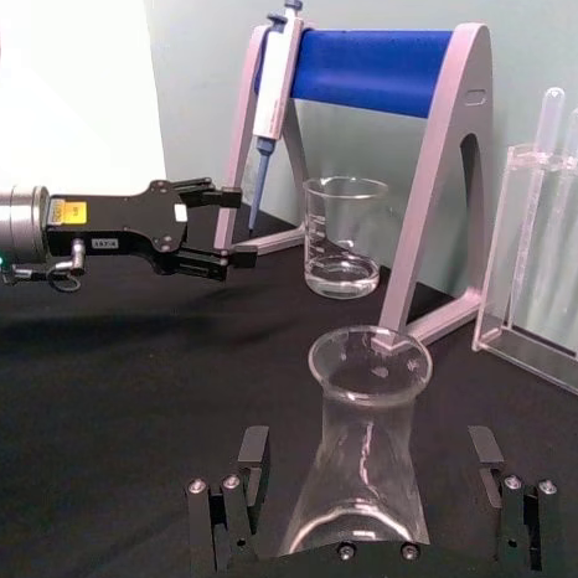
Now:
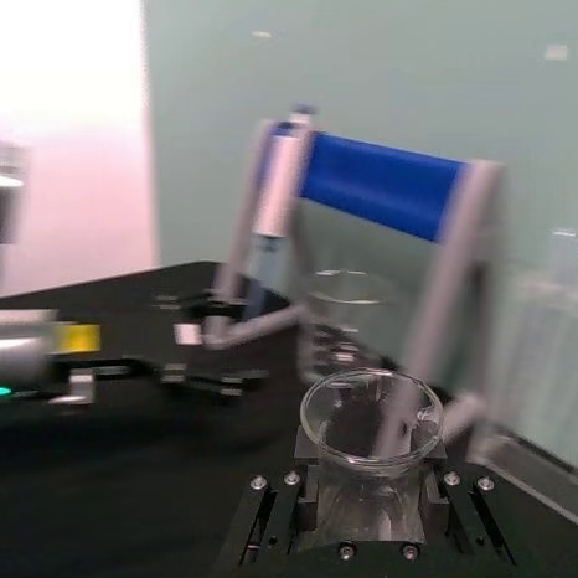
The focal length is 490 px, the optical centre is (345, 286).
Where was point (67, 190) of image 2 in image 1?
[75, 134]
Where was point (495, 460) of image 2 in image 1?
[494, 345]
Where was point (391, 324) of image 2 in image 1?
[393, 233]
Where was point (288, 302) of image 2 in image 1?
[293, 226]
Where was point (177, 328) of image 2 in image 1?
[170, 207]
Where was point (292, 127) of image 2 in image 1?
[282, 22]
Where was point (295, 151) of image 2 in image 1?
[287, 46]
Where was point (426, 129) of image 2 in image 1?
[418, 19]
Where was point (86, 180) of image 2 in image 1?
[93, 124]
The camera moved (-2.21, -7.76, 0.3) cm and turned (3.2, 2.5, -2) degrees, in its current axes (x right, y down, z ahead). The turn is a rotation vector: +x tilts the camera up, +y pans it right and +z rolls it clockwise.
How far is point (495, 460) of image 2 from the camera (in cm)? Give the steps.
In image 1: (494, 345)
Lens distortion: small
Corrected for the turn = (494, 345) rotated by (-3.2, -2.5, 2) degrees = (469, 377)
Parallax in y = 377 − 460 = -83 px
Pixels from centre = 377 − 286 = 91 px
Depth = (focal length × move down − pixels from centre × move ahead) ÷ parallax = (490 × (-7.76) − 91 × 0.3) ÷ (-83) = (-3802.4 − 27.3) ÷ (-83) = -3829.7 ÷ (-83) = 46.1 cm
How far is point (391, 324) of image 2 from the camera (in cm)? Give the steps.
In image 1: (393, 233)
Lens distortion: small
Corrected for the turn = (393, 233) rotated by (-3.2, -2.5, 2) degrees = (373, 262)
Parallax in y = 262 − 324 = -62 px
Pixels from centre = 262 − 286 = -24 px
Depth = (focal length × move down − pixels from centre × move ahead) ÷ parallax = (490 × (-7.76) − (-24) × 0.3) ÷ (-62) = (-3802.4 − (-7.2)) ÷ (-62) = -3795.2 ÷ (-62) = 61.2 cm
